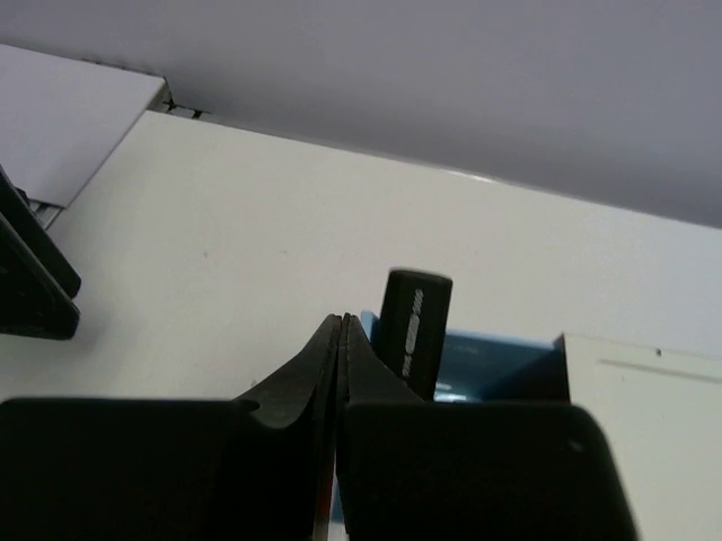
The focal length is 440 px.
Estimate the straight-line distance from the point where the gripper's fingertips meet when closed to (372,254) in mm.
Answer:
235

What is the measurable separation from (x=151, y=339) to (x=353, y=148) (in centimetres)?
30.1

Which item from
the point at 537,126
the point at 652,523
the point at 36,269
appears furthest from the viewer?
the point at 537,126

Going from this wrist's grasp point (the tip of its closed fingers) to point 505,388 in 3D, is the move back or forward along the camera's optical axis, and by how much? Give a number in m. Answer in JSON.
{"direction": "forward", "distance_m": 0.059}

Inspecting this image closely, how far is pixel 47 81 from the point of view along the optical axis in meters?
0.458

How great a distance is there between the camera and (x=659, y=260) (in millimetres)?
404

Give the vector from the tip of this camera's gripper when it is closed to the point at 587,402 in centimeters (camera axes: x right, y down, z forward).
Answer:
(8.6, 2.8, 0.6)

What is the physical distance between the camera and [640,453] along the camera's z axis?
14.7 cm

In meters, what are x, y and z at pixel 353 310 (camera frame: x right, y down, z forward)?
(-0.006, 0.026, 0.350)

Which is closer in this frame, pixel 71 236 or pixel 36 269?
pixel 36 269

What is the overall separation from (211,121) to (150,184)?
0.404 ft

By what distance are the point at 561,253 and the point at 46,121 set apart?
0.507 m

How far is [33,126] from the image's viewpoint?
0.421m

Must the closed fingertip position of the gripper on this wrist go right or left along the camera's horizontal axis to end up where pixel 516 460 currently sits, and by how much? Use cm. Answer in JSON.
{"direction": "right", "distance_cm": 1.7}

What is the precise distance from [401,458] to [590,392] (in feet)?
0.499

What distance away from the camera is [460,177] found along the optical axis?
0.441m

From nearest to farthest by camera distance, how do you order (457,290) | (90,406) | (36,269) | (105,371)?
(90,406) → (36,269) → (105,371) → (457,290)

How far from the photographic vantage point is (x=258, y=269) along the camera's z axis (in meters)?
0.362

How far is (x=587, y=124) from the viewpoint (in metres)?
0.423

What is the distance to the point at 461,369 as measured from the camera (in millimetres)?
199

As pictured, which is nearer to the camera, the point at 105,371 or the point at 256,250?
the point at 105,371

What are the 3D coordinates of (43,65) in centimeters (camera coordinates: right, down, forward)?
(-34.3, -22.8, 47.1)

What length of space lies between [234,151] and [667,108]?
40.5cm

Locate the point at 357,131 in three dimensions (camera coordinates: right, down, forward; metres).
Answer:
(-0.005, -0.160, 0.484)

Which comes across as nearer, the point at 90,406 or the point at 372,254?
the point at 90,406

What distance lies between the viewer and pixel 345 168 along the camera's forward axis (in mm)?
434

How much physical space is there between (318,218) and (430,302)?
250mm
